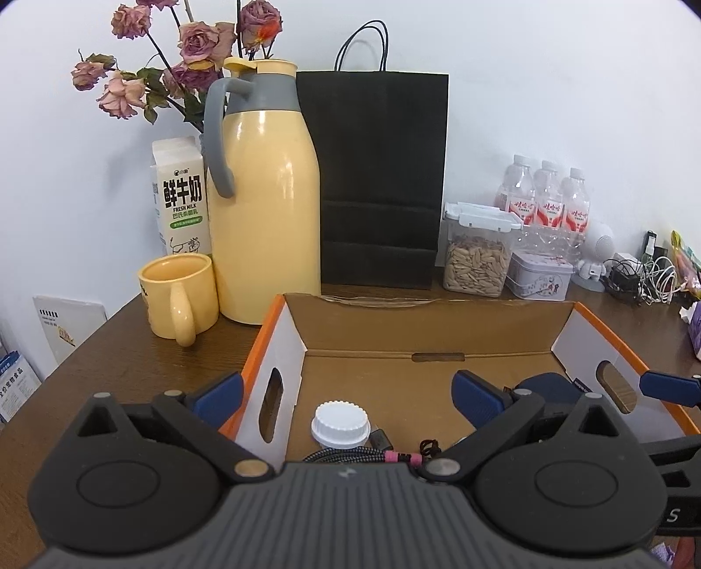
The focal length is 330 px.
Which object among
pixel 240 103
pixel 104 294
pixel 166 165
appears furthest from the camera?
pixel 104 294

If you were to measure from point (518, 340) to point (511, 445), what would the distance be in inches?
11.84

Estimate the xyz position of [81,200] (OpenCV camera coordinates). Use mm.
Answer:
(-673, -233, 596)

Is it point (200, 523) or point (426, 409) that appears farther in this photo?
point (426, 409)

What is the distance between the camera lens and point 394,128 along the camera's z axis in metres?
0.414

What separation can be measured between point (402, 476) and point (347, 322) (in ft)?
0.867

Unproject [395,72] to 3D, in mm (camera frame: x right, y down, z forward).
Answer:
(66, -307, 379)

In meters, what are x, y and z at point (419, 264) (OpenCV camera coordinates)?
(0.107, -0.042, 0.487)

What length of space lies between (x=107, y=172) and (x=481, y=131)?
79.5cm

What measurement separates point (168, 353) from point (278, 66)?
1.133ft

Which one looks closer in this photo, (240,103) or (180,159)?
(240,103)

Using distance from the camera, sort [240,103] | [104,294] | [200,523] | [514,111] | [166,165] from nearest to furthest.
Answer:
[200,523], [240,103], [166,165], [514,111], [104,294]

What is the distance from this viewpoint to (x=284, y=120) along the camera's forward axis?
31.8 centimetres

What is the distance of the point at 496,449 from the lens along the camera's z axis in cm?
6.5

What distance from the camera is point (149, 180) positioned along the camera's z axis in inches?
22.57

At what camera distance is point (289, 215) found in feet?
1.143

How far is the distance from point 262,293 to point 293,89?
244mm

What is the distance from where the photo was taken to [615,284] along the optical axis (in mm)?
520

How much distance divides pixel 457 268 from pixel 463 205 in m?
0.121

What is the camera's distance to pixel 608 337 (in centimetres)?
24.7

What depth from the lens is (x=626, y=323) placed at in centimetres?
40.5

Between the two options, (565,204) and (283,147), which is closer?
(283,147)

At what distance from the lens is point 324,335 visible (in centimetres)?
32.7
